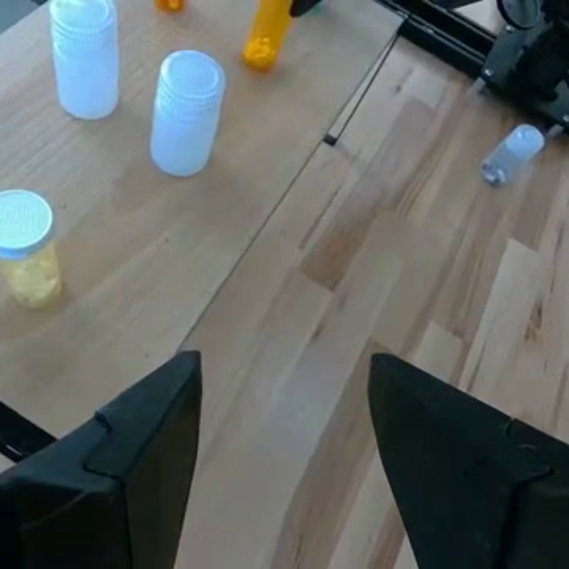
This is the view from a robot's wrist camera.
If you guide a person sharing the camera's view toward the cap located at (190, 84) by clock directions, with 12 straight ahead, is it closer to 9 o'clock or 3 o'clock?

9 o'clock

Which side of the yellow medicine bottle located at (15, 214), right or left from the camera's view, is nearer to the cap located at (190, 84) for a hand to reach in?

Right

